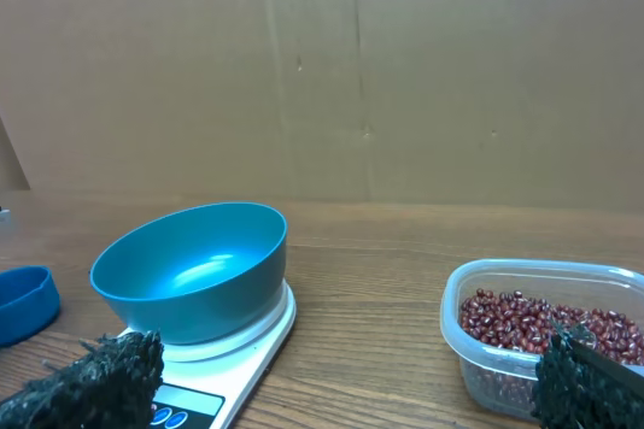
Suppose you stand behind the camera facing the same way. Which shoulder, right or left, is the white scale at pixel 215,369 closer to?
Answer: Left.
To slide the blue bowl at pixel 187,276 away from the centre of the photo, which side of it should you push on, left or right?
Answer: Right.
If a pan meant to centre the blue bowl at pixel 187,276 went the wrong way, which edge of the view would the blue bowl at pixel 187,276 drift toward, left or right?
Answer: Left.
